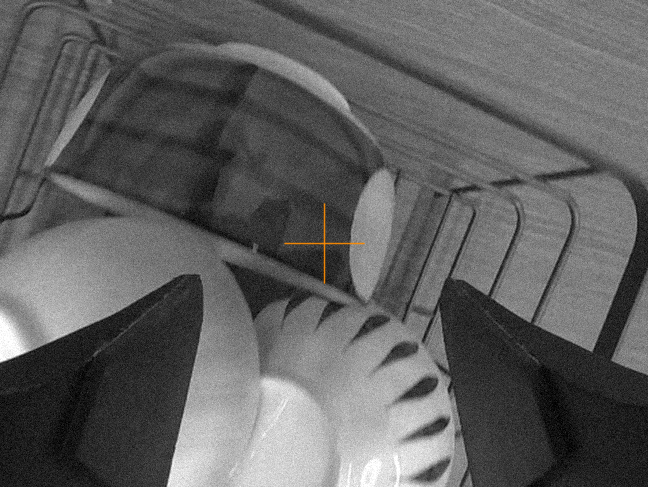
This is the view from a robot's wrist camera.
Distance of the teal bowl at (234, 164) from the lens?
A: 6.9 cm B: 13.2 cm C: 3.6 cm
B
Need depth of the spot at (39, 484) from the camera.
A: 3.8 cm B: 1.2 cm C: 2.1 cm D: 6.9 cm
D
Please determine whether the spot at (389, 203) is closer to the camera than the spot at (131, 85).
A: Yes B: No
B
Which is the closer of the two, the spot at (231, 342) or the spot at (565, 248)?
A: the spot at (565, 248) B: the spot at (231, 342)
B
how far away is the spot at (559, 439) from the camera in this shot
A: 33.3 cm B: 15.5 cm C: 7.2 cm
C
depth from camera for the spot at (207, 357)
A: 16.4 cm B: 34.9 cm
A
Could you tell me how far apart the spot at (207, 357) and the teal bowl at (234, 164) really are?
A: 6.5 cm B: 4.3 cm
A
